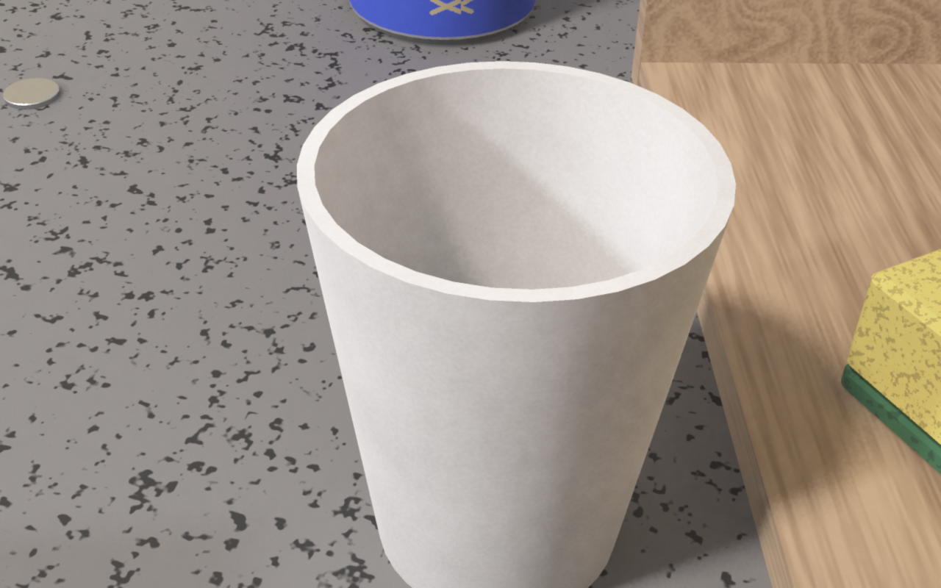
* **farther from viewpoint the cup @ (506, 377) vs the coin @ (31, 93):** The coin.
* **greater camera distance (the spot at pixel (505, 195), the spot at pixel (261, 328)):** The spot at pixel (261, 328).
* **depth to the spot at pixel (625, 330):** 18.7 cm.
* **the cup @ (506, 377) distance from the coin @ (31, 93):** 28.0 cm.
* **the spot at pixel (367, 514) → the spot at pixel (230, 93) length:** 19.9 cm.
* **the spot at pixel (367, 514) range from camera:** 26.5 cm.
